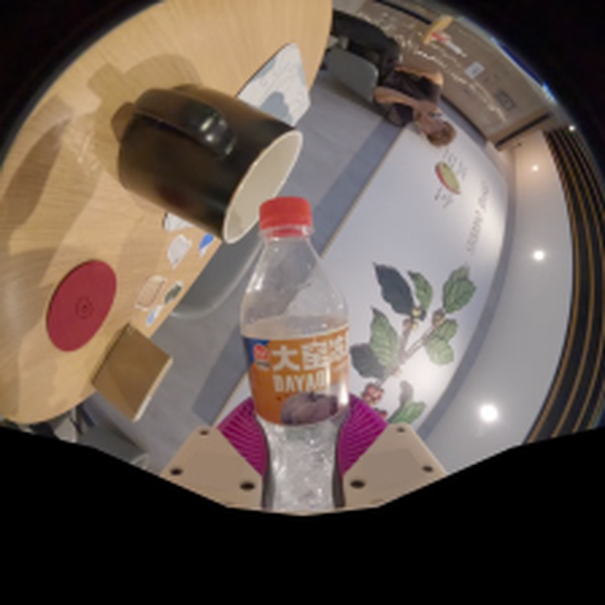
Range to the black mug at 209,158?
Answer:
9.3 cm or so.
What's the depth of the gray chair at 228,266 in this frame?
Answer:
Close to 101.5 cm.
